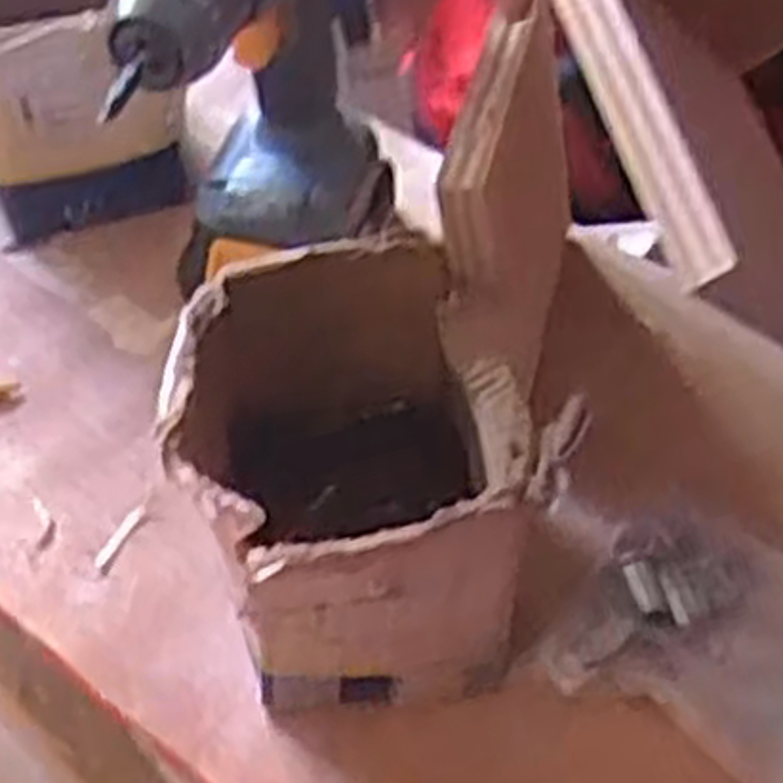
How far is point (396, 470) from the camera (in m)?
0.45
